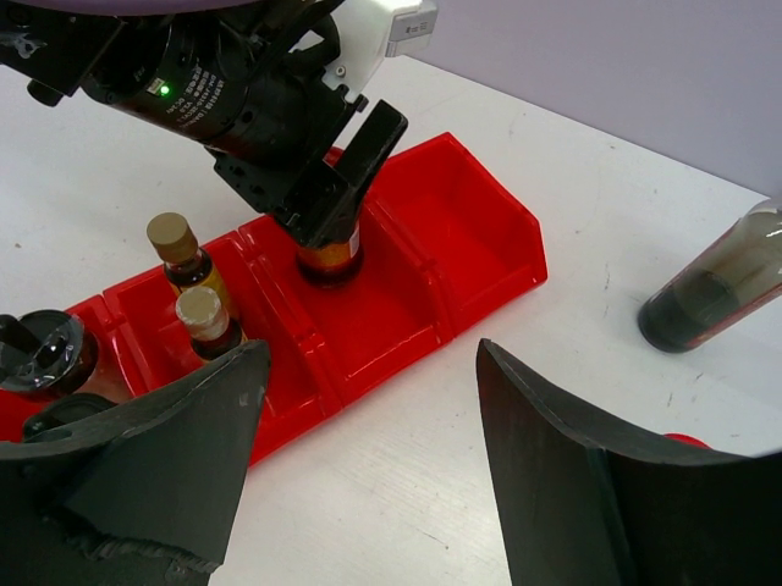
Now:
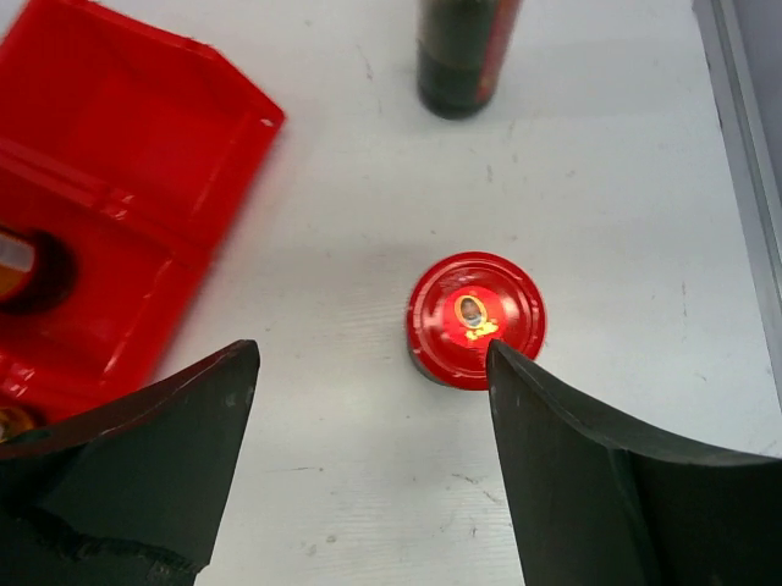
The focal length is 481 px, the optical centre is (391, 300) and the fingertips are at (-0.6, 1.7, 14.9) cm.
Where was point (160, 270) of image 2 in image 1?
[422, 330]
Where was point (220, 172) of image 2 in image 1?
[489, 292]
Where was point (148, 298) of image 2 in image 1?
[401, 344]
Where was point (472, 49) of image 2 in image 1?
[710, 313]
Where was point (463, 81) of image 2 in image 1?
[689, 328]
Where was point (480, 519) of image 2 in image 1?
out of view
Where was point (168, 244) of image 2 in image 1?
[441, 316]
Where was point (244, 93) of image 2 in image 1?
[535, 255]
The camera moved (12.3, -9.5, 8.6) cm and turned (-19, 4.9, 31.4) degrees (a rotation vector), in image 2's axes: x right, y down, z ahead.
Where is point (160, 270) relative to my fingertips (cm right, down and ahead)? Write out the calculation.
Same point in image 1: (422, 330)
Lens distortion: small
With the camera's turn undone = (422, 330) rotated by (19, -4.9, -31.4) degrees = (350, 165)
Parallax in x = 350 - 160 = 190 px
Pixels from centre = 350 - 391 = -41 px
Depth = (focal length * move right - pixels from centre * move ahead) / parallax = (481 * 12.3 - (-41) * 8.6) / 190 = (5916.3 - (-352.6)) / 190 = 6268.9 / 190 = 33.0 cm
Right of the camera: about -16.0 cm
Down from the camera: about -2.1 cm
From the fingertips = (right, down, depth) - fingertips = (-16.0, -2.1, 33.0) - (-0.6, 1.7, 14.9) = (-15.4, -3.8, 18.1) cm
Is that point where the fingertips would close? no
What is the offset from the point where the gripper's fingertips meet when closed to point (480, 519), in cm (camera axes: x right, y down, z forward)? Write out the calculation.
Same point in image 1: out of view, so can't triangulate
Estimated depth: about 33.3 cm
Right of the camera: about 6.3 cm
Down from the camera: about 15.4 cm
From the fingertips = (right, down, depth) - fingertips = (6.3, 15.4, 33.3) - (-0.6, 1.7, 14.9) = (6.9, 13.7, 18.4) cm
Is that point where the fingertips would close? no
